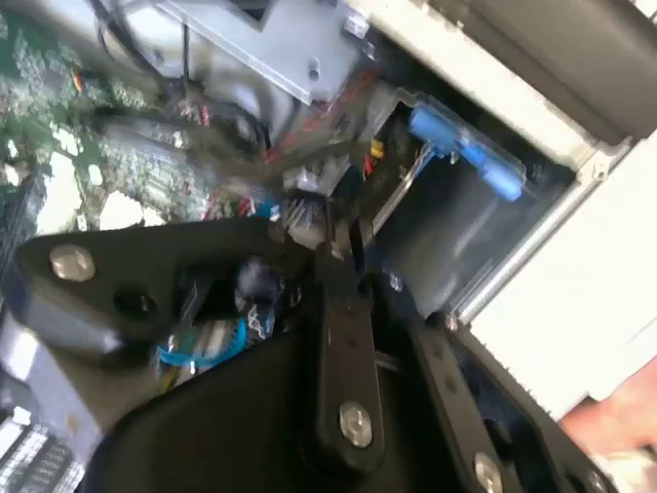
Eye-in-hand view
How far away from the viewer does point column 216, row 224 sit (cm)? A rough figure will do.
Estimated at 10 cm.
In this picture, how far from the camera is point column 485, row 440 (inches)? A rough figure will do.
Roughly 3 in.
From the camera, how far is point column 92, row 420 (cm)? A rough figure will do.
It's roughly 6 cm from the lens.
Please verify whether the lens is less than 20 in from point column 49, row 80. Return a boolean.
True
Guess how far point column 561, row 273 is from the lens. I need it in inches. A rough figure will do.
Point column 561, row 273 sits about 13 in away.
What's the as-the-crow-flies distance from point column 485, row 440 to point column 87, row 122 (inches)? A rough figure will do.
12 in or so.
